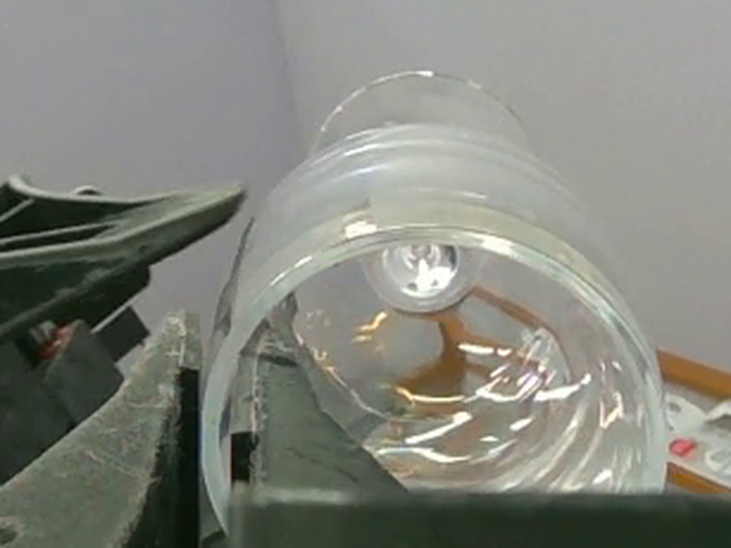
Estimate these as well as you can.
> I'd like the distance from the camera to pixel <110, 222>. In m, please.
0.230 m.
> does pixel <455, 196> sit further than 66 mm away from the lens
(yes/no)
Yes.
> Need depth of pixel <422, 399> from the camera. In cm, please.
16.2 cm.
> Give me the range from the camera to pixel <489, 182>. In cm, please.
15.5 cm.
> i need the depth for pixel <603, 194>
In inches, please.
30.0 in.
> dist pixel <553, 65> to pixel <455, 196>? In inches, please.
25.0 in.
